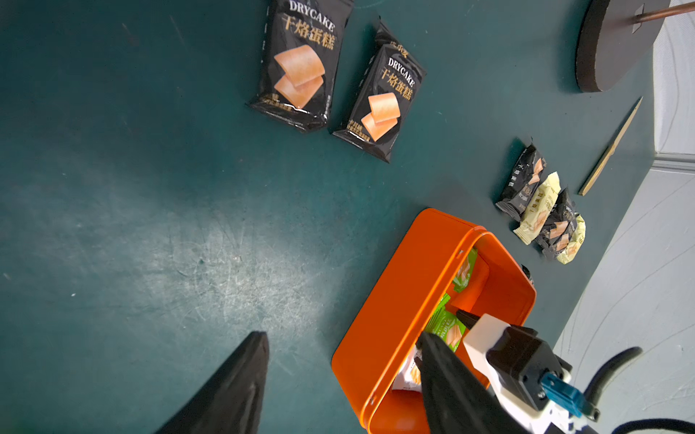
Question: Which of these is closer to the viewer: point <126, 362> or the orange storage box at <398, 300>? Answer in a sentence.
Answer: Between point <126, 362> and the orange storage box at <398, 300>, the one that comes first in depth is point <126, 362>.

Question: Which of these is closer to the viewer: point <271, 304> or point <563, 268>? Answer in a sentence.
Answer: Between point <271, 304> and point <563, 268>, the one that comes first in depth is point <271, 304>.

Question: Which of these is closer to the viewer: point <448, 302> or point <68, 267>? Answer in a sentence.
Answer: Between point <448, 302> and point <68, 267>, the one that comes first in depth is point <68, 267>.

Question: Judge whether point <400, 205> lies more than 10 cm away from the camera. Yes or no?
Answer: Yes

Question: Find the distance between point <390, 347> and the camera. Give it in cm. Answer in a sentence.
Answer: From the lens, point <390, 347> is about 19.1 cm away.

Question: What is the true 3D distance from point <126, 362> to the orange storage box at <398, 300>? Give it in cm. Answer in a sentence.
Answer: As the crow flies, point <126, 362> to the orange storage box at <398, 300> is 18.5 cm.

